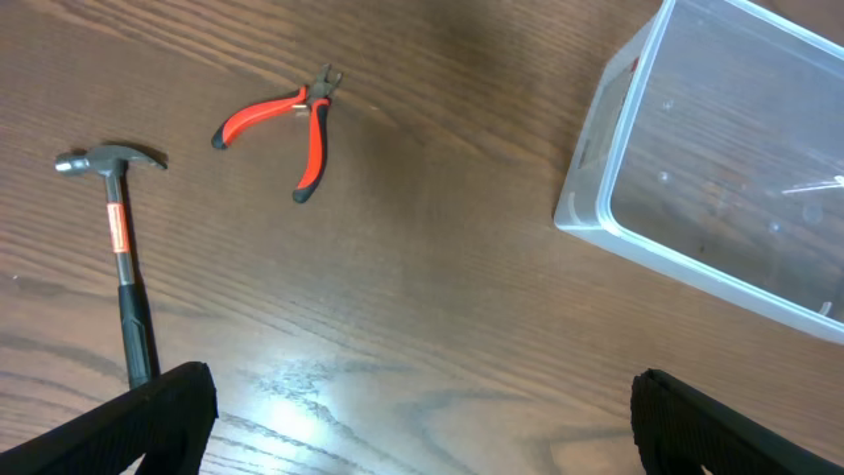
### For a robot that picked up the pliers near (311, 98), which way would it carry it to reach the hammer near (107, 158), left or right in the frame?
left

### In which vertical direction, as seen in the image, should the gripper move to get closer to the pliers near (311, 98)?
up

